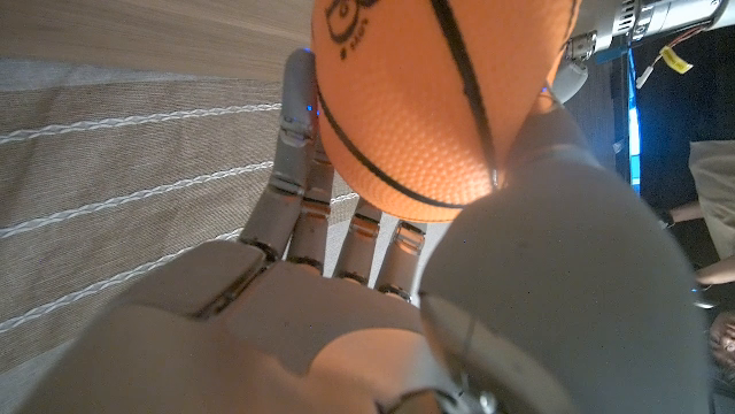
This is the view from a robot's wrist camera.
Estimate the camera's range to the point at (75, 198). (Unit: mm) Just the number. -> 360
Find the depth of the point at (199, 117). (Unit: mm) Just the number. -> 447
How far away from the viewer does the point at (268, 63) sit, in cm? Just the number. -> 43.7
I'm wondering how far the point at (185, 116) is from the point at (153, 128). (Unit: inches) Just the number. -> 1.9
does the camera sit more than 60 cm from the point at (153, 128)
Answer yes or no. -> no
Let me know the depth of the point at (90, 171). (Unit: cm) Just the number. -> 36.8
